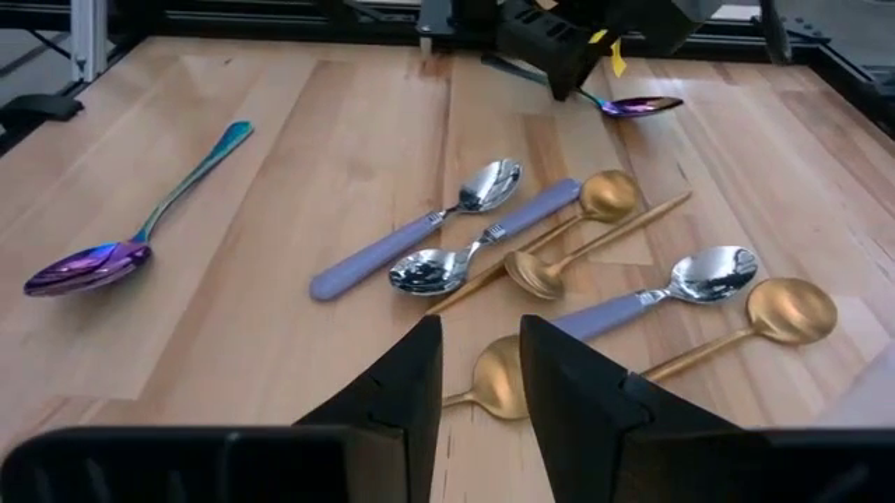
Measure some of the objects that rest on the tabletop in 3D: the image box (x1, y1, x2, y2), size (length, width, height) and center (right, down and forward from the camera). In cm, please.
- purple handled spoon: [309, 158, 523, 302], [16.2, 2.4, 1.7], [-1.3, -1.7, 28.5] cm

